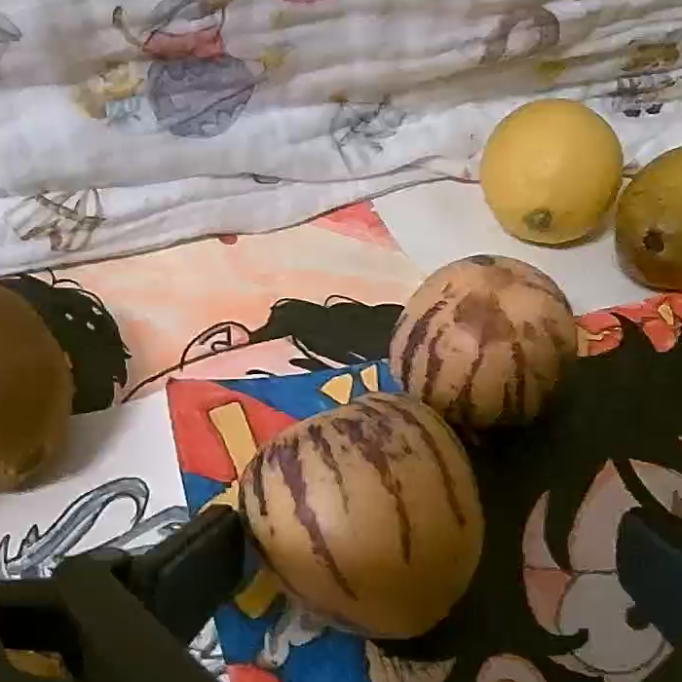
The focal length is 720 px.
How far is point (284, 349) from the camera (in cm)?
22.8
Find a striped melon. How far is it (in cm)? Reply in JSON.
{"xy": [362, 514], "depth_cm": 13.7}
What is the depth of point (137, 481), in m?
0.182
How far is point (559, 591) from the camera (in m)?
0.175
